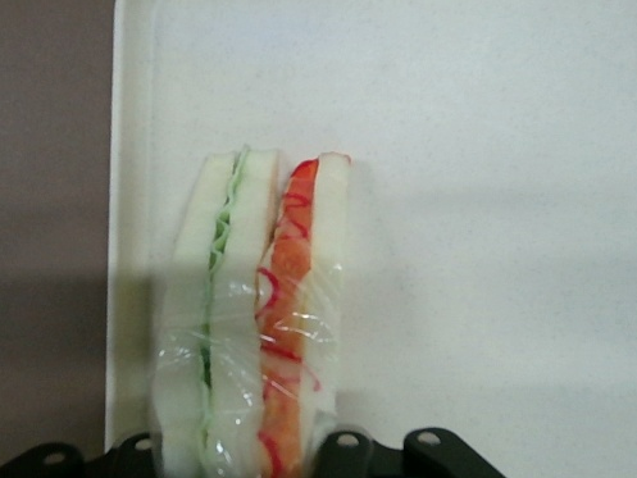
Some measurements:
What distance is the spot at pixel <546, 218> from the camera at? 18.7 cm
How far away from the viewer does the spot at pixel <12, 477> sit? 10.0 cm
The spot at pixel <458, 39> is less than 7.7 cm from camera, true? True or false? False
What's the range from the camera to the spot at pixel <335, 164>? 16.7 cm
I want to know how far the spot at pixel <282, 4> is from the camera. 17.9 cm
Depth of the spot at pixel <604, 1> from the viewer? 18.2 cm
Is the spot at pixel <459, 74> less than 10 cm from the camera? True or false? False
